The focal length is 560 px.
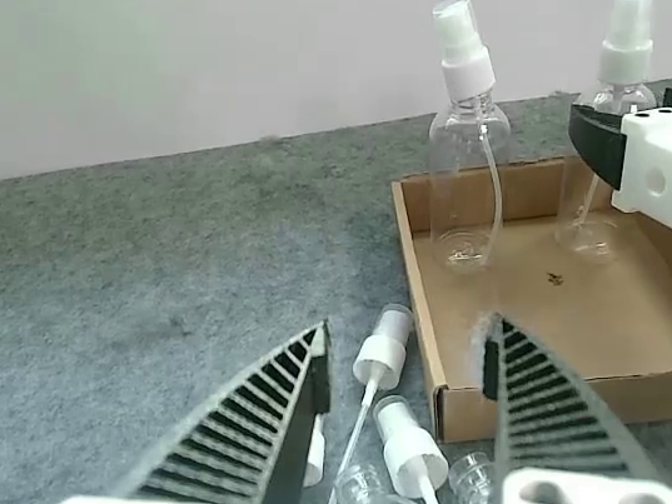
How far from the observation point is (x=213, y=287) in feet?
1.131

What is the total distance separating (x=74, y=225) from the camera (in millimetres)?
413

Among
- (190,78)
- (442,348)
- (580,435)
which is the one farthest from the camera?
(190,78)

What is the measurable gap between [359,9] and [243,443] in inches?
15.17

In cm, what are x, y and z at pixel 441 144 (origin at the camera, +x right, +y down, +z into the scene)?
(5.3, -5.4, 28.4)

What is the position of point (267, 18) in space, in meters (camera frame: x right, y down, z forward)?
(-0.050, -0.171, 0.416)

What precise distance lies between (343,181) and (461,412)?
22.2 centimetres

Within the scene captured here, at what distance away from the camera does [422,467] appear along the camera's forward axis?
21.8cm

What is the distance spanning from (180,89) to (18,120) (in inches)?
5.11

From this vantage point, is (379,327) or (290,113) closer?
(379,327)

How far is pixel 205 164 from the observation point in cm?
45.5

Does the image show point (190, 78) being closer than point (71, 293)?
No

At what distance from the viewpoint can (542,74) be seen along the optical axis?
455 mm

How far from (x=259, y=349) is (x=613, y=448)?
23.4cm

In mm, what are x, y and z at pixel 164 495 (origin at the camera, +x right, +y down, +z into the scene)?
(-24, 35, 82)

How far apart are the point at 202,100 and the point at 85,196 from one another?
0.115 m

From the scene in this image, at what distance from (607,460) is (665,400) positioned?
0.175 metres

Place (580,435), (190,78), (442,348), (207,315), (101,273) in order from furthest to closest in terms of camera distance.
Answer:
1. (190,78)
2. (101,273)
3. (207,315)
4. (442,348)
5. (580,435)

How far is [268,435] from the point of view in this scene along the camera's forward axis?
0.320 feet

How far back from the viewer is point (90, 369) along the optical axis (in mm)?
308

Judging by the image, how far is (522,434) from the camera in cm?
9.0

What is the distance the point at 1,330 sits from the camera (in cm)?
33.9

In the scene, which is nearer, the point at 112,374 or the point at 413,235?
the point at 112,374
